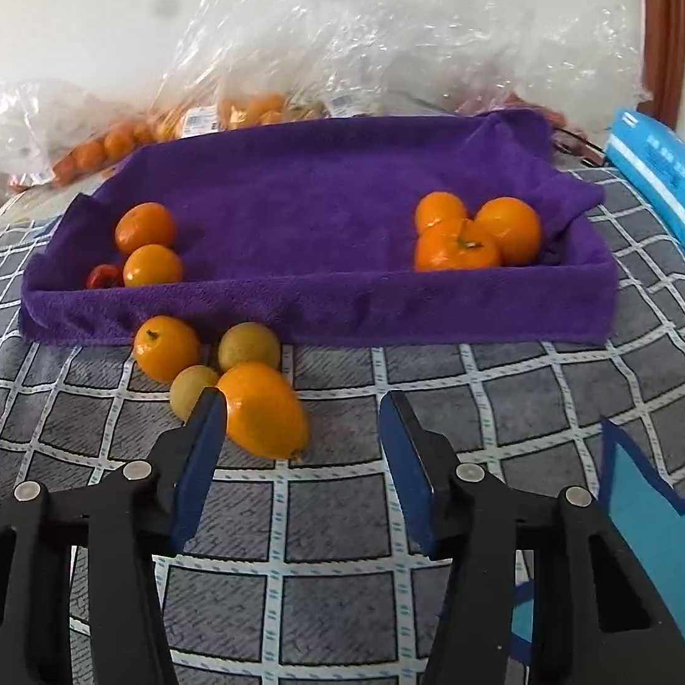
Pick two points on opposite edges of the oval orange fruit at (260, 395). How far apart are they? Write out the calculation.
Physical size ≈ 3.8 cm
Endpoints: (253, 361), (273, 458)
Size in the image = sqrt((273 - 253)^2 + (458 - 361)^2) = 99 px
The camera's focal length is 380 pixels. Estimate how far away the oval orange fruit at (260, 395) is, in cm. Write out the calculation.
Depth = focal length * physical size / size in the image = 380 * 3.8 / 99 = 14.6 cm
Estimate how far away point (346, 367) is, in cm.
17.2
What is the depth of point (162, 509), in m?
0.067
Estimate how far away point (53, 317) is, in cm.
18.2
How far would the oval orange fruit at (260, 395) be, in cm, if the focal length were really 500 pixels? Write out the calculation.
Depth = focal length * physical size / size in the image = 500 * 3.8 / 99 = 19.2 cm
